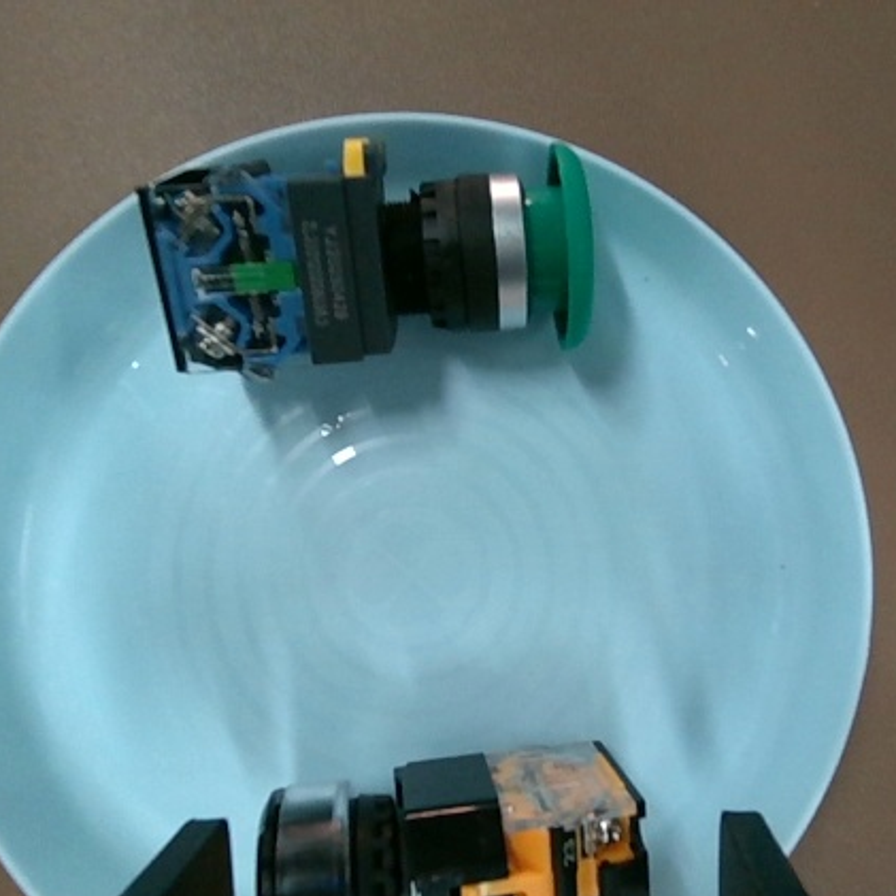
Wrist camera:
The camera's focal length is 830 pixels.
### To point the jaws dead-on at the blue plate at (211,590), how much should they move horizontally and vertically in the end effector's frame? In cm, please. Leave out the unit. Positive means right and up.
(-5.8, 4.6)

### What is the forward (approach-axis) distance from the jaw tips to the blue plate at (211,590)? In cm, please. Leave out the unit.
1.6

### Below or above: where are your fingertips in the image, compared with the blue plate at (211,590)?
below

